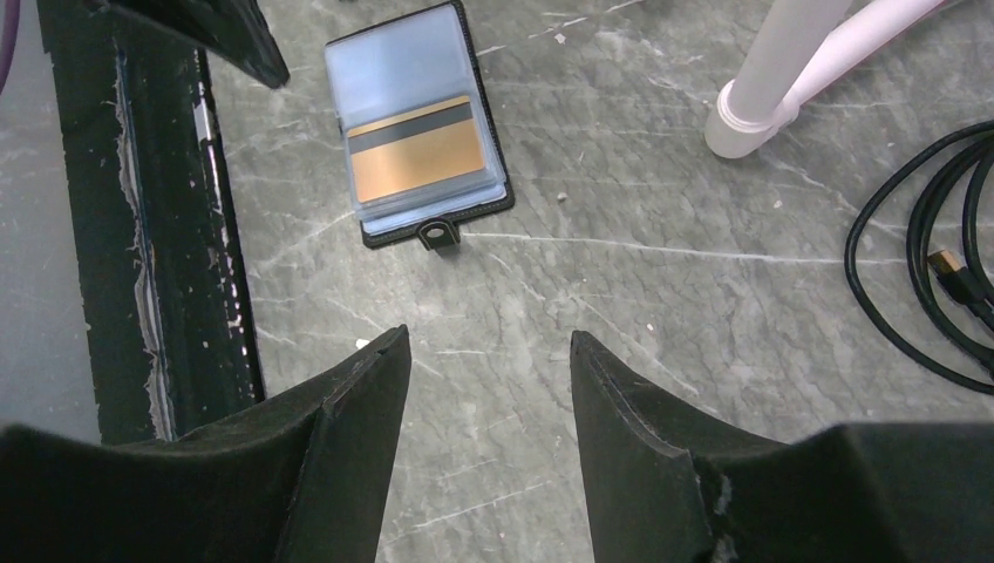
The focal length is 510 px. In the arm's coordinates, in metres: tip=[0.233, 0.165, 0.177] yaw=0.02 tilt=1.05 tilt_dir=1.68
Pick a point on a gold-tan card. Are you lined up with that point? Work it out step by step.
Gold-tan card: pixel (415, 149)
Where the gripper would land if lowered vertically: (537, 355)
Error right in the picture ≈ -0.076 m
Error up in the picture ≈ 0.132 m
Picture right, in the arm's axes = (cos(yaw), sin(yaw)) = (cos(0.02), sin(0.02)) = (1.000, 0.020)
Picture up, in the arm's axes = (-sin(yaw), cos(yaw)) = (-0.020, 1.000)
Move = error right × picture right + error up × picture up = -0.076 × (1.000, 0.020) + 0.132 × (-0.020, 1.000) = (-0.079, 0.130) m
Target = tip + move = (0.233, 0.165) + (-0.079, 0.130) = (0.154, 0.295) m
Length of the move = √((-0.079)² + 0.130²) = 0.152 m
Lined up (within 0.02 m)? 0.152 ≥ 0.02, so no
